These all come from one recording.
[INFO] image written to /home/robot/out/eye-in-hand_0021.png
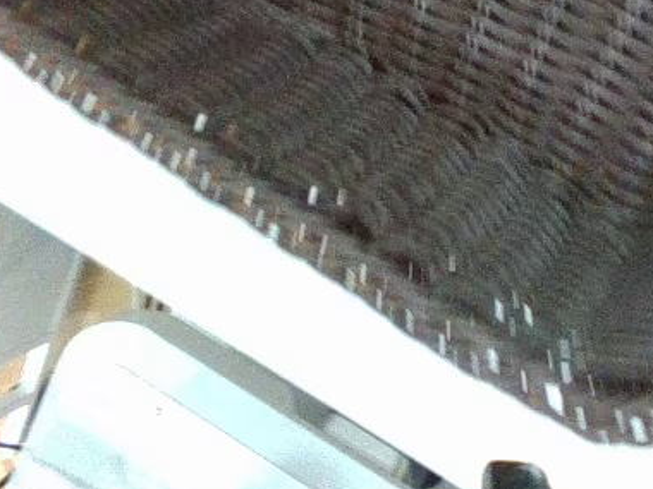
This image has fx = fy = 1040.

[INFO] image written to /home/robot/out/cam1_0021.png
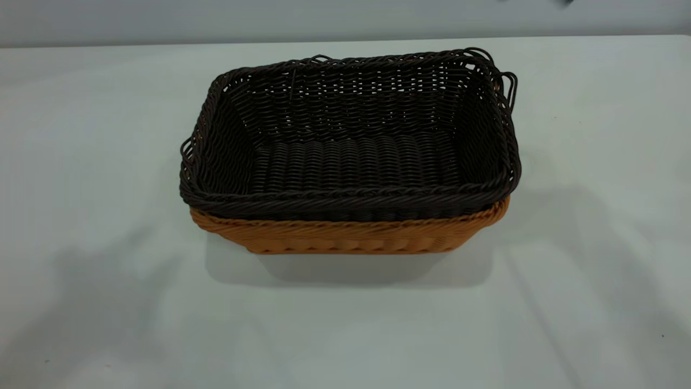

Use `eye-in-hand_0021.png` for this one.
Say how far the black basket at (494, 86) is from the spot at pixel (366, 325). about 12.5 cm
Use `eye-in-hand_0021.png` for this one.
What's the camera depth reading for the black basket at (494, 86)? about 41.0 cm
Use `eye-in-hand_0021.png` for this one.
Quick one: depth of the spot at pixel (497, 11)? about 40.3 cm
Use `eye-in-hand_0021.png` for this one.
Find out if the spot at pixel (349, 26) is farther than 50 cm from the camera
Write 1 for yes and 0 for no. 0
